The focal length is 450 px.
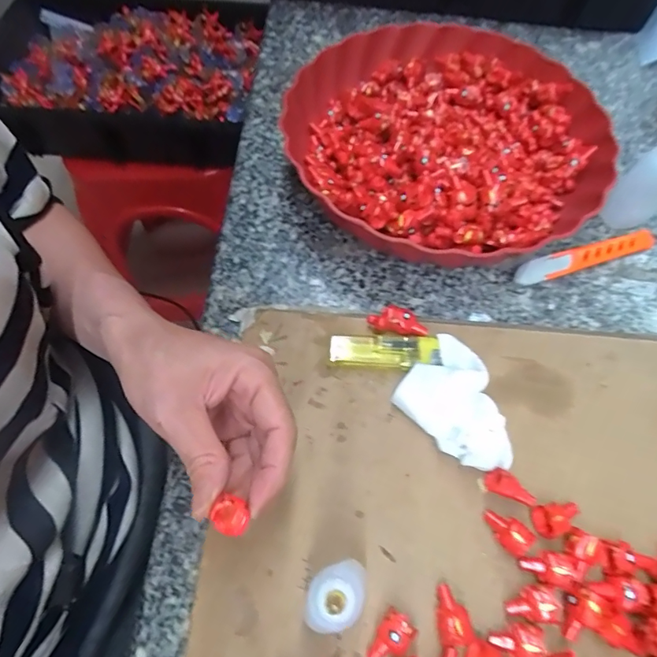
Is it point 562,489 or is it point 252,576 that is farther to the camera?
point 562,489

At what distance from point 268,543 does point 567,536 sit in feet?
0.532

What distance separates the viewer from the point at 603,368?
0.961 feet

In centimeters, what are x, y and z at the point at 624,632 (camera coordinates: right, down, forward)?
(14.4, 14.8, 21.8)

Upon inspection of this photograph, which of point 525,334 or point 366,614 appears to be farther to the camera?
point 525,334

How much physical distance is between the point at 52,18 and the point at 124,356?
84.0cm

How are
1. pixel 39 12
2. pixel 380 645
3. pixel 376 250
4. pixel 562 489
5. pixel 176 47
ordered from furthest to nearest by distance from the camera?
pixel 39 12, pixel 176 47, pixel 376 250, pixel 562 489, pixel 380 645

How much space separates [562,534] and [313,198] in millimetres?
287

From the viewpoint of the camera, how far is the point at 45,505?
0.883 ft

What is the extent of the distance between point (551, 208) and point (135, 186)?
0.626 m

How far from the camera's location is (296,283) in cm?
33.0

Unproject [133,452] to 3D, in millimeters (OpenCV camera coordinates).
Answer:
(-158, 100, 362)

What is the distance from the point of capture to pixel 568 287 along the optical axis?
33.3 centimetres

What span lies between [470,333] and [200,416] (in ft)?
0.607

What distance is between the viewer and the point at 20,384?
0.234m

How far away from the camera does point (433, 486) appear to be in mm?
259

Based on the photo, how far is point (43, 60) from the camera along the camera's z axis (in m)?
0.686

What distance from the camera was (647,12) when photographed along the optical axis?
1.586 feet

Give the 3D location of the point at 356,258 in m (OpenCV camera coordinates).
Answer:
(0.021, -0.053, 0.339)

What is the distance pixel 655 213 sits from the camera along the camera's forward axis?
365 mm

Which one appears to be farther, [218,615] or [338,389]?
[338,389]

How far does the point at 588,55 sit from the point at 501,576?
1.687 ft

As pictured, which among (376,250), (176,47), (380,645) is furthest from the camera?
(176,47)
